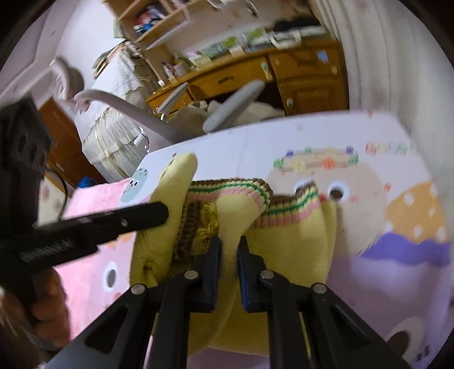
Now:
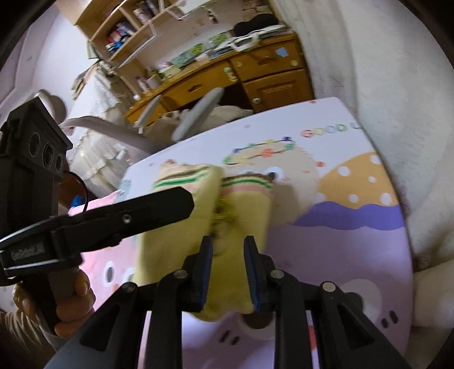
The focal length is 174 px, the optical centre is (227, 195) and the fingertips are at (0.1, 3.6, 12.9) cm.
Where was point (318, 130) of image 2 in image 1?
[382, 147]
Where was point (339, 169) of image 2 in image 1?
[404, 196]
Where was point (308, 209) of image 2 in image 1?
[375, 239]
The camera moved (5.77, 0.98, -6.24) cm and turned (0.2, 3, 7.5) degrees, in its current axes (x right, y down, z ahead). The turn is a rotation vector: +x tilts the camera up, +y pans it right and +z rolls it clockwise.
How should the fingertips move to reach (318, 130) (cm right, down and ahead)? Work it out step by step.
Match in image 1: (382, 147)
Lens distortion: too large to triangulate
Depth ≈ 25.5 cm
Right of the camera ≈ 15.6 cm
Down from the camera ≈ -11.1 cm
From the fingertips = (right, down, depth) − fingertips = (15.6, -11.1, 25.5) − (0.1, 3.6, 12.9) = (15.5, -14.7, 12.6) cm
If I closed now, would that point be between the fingertips? no
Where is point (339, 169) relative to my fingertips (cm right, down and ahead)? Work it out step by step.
Match in image 1: (404, 196)
Lens distortion: too large to triangulate
Depth ≈ 20.6 cm
Right of the camera ≈ 15.7 cm
Down from the camera ≈ -3.7 cm
From the fingertips = (right, down, depth) − fingertips = (15.7, -3.7, 20.6) − (0.1, 3.6, 12.9) = (15.6, -7.3, 7.7) cm
If I closed now, would that point be between the fingertips? no
